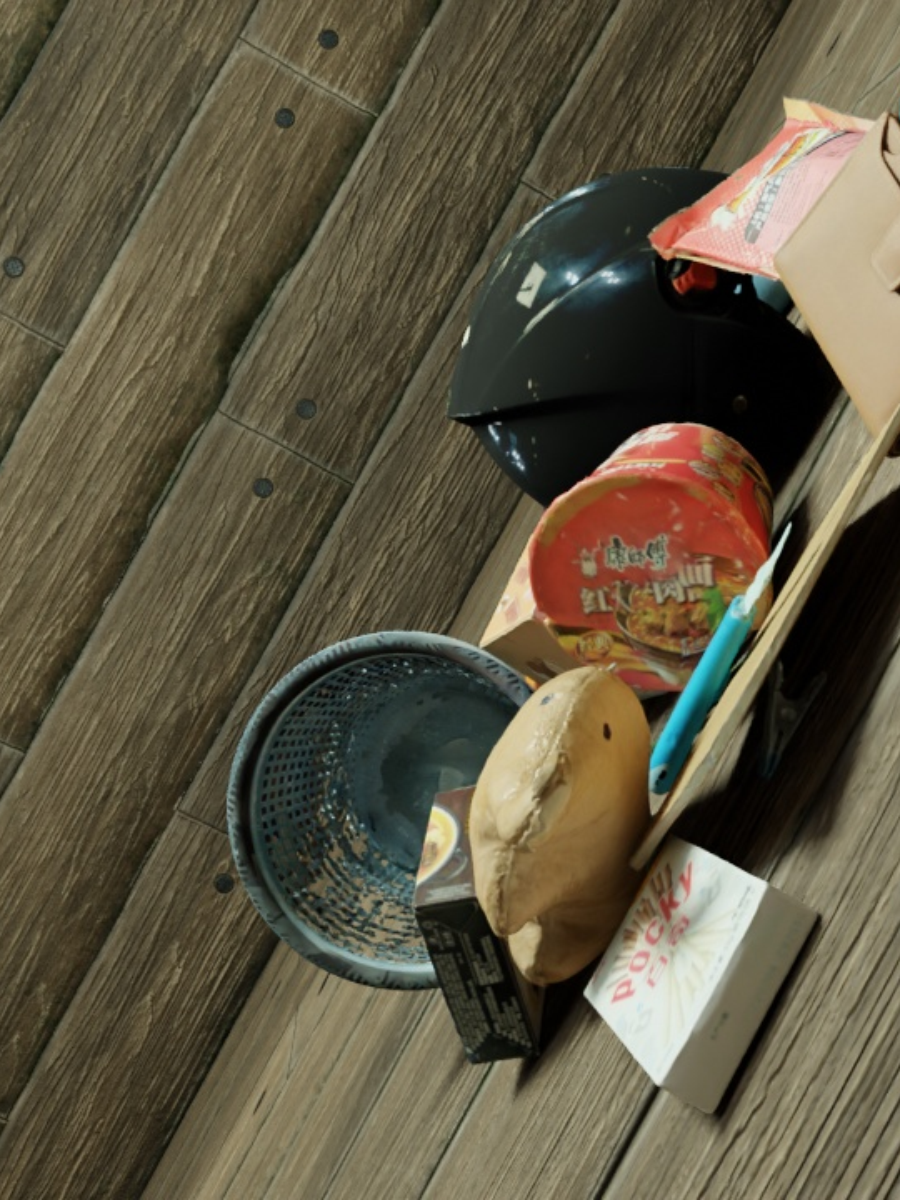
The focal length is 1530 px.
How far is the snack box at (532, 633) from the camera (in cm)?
97.7
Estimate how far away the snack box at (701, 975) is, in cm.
63.2
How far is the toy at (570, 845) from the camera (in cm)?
72.2
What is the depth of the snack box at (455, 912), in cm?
84.8
